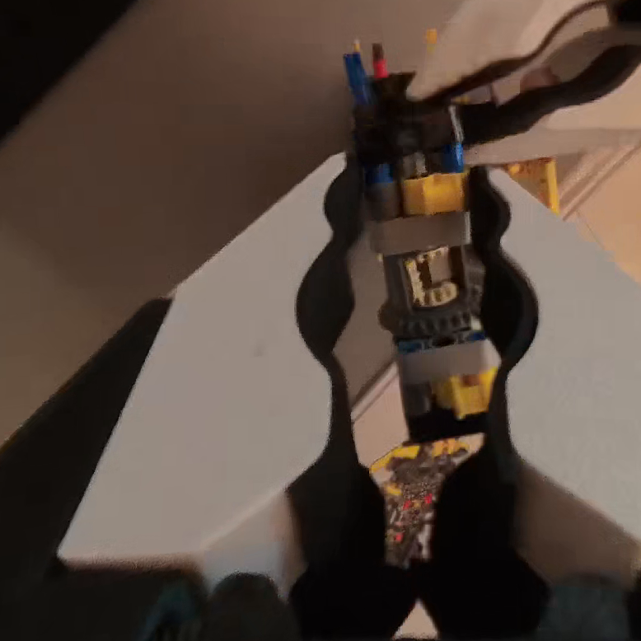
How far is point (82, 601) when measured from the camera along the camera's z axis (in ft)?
0.222

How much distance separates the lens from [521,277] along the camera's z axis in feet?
0.313

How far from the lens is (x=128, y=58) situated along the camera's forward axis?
1.118 feet

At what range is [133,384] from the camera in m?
0.088

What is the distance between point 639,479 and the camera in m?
0.068

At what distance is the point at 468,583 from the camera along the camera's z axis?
0.381 m
